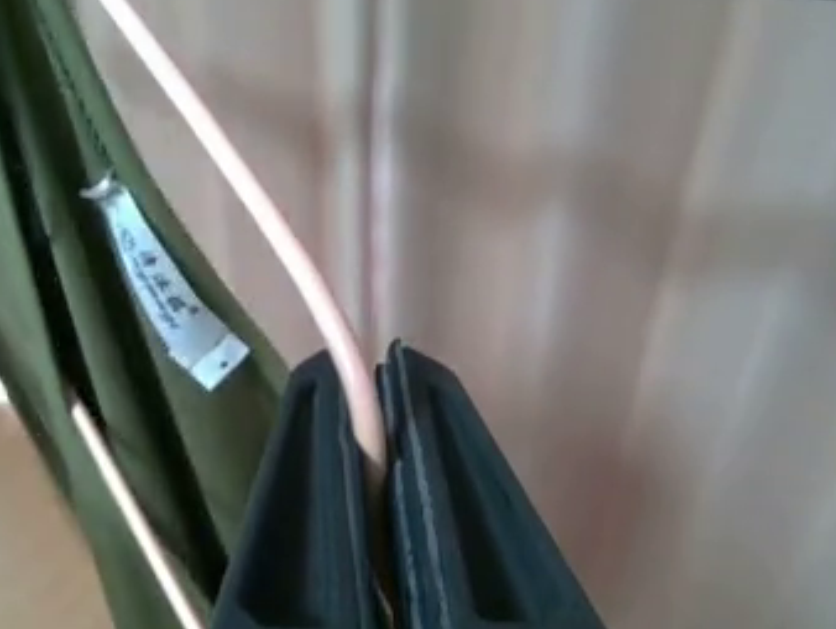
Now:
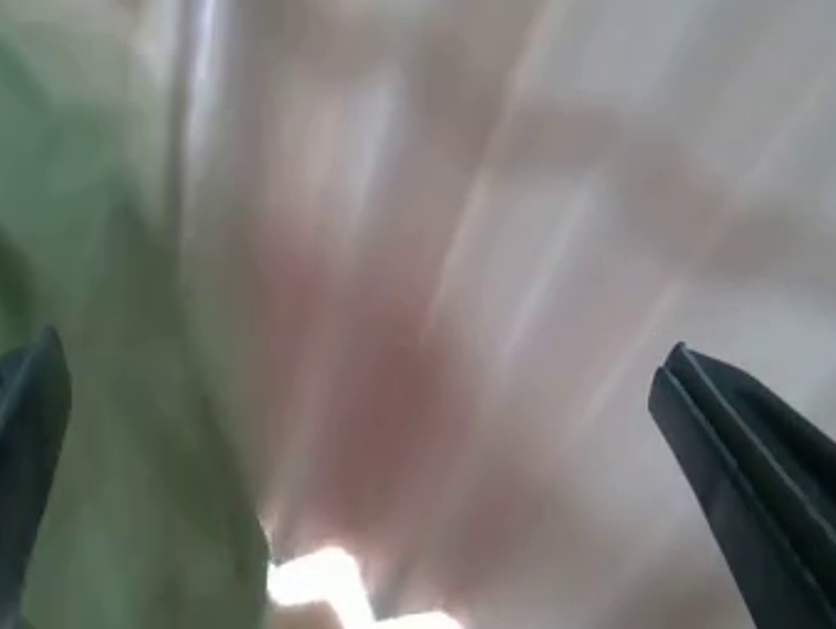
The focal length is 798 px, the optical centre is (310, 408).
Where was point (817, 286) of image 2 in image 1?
out of view
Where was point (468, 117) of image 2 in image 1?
[644, 235]
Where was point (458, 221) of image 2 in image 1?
[648, 333]
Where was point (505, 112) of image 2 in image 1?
[682, 225]
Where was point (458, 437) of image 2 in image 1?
[678, 551]
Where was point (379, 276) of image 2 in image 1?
[573, 394]
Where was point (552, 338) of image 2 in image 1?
[769, 440]
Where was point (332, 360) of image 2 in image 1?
[534, 480]
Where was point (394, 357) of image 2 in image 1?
[598, 473]
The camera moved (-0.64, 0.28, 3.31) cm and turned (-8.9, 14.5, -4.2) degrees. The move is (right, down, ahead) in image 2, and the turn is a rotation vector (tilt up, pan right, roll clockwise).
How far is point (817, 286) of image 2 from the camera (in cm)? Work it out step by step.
Match in image 1: out of view, so can't triangulate
Depth ≈ 60.5 cm
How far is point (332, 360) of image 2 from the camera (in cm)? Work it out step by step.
Match in image 1: (534, 480)
Lens distortion: small
With the camera's turn undone = (534, 480) rotated by (8.9, -14.5, 4.2) degrees = (325, 363)
Parallax in x = 325 − 332 = -7 px, too small to triangulate
Depth ≈ 86.0 cm
